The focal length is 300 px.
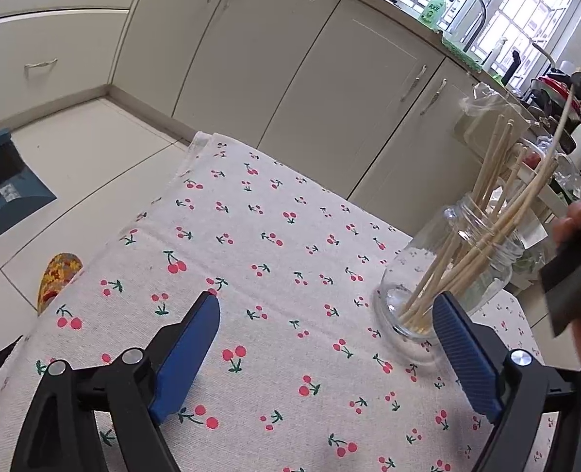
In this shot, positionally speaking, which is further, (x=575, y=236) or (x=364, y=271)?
(x=364, y=271)

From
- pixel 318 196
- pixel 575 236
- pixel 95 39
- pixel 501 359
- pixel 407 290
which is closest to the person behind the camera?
pixel 501 359

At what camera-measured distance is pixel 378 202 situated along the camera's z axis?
1.036 meters

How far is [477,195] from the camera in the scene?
7.89 inches

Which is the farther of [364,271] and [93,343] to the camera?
[364,271]

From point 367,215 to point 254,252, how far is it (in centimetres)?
18.5

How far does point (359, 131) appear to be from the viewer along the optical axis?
36.06 inches

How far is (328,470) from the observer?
0.121 meters

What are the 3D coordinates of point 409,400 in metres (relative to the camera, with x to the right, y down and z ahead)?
(0.081, 0.120, 0.179)

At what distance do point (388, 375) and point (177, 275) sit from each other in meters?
0.157

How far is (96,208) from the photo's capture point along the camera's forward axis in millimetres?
685

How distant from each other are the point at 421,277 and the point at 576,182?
91.6cm

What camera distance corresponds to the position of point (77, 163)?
73.9 cm

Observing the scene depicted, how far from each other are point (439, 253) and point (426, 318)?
6.2cm

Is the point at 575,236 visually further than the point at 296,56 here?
No

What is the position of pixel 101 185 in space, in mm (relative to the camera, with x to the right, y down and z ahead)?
(-559, -133, 743)

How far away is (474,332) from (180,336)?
0.310 ft

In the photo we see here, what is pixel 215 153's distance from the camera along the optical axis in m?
0.293

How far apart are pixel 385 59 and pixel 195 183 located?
805 millimetres

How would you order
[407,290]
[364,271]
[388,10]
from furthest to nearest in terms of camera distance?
[388,10] > [364,271] > [407,290]

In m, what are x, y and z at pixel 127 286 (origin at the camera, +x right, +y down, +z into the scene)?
(-0.091, 0.029, 0.148)

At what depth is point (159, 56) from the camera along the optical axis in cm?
90.5

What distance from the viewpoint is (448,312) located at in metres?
0.097
